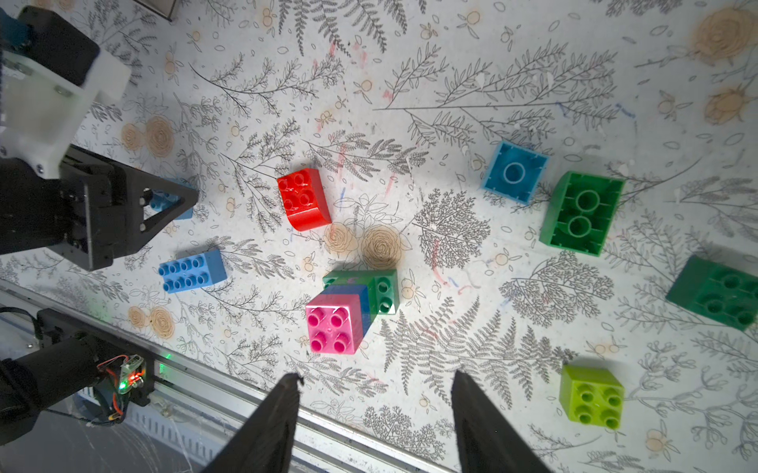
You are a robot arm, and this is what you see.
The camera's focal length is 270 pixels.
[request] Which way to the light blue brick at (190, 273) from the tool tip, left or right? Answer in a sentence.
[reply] The light blue brick at (190, 273) is positioned to the gripper's left.
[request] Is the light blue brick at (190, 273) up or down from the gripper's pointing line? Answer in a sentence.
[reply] To aim directly at the light blue brick at (190, 273), the end effector must shift, in its own frame, down.
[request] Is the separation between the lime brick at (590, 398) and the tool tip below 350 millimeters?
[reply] Yes.
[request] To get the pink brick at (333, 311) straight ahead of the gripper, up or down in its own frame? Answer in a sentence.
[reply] To aim directly at the pink brick at (333, 311), the end effector must shift, in its own frame, down.
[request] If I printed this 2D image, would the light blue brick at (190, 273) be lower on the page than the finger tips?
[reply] No.
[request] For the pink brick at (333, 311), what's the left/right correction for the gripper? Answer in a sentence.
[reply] In the left-right direction, the pink brick at (333, 311) is displaced from the claw by 28 millimeters to the left.
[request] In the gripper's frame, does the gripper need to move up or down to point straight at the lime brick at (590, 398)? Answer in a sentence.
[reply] To aim directly at the lime brick at (590, 398), the end effector must shift, in its own frame, down.
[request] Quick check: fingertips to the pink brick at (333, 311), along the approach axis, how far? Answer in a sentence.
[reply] The remaining forward travel before the fingers are even with the pink brick at (333, 311) is 70 millimeters.
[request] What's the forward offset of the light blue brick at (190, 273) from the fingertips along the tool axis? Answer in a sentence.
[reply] The axial distance from the jaws to the light blue brick at (190, 273) is 164 millimeters.
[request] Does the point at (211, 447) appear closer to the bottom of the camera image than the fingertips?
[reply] Yes.
